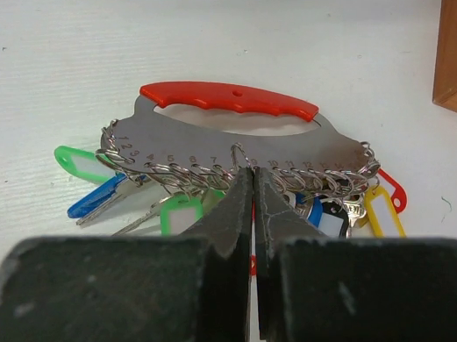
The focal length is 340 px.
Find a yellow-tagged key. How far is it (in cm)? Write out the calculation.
Location: (382, 215)
Endpoints: (369, 220), (395, 210)
Span in pixels = √((395 − 369)² + (220 − 210)²) = 28 px
Physical span ≈ 1.8 cm
Distance from the camera = focal length × physical span / span in pixels = 340 × 1.8 / 28 = 21.9 cm
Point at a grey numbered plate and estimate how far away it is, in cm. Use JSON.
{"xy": [148, 136], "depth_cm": 18.3}
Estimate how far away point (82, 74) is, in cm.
22.2
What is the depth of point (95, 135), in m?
0.209
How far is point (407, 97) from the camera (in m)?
0.261
